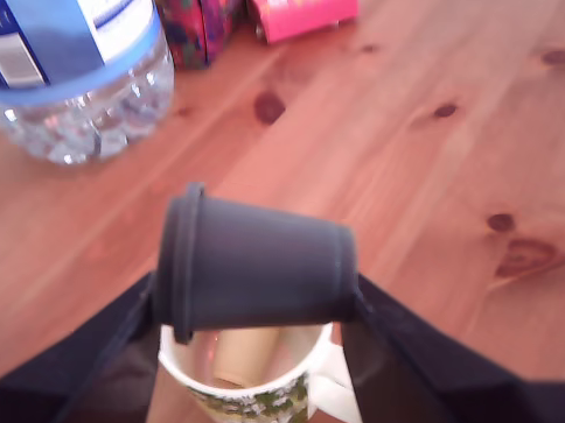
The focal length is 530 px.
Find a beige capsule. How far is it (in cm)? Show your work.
Location: (246, 353)
Endpoints: (214, 357), (273, 357)
Size in pixels = 273 - 214 = 59 px
Real size ~ 3.1 cm
Depth = focal length * real size / size in pixels = 530 * 3.1 / 59 = 27.8 cm
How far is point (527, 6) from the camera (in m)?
0.469
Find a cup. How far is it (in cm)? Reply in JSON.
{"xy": [252, 390], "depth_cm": 20.5}
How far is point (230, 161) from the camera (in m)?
0.401
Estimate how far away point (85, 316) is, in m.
0.330
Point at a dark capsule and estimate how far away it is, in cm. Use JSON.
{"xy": [256, 268], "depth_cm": 11.6}
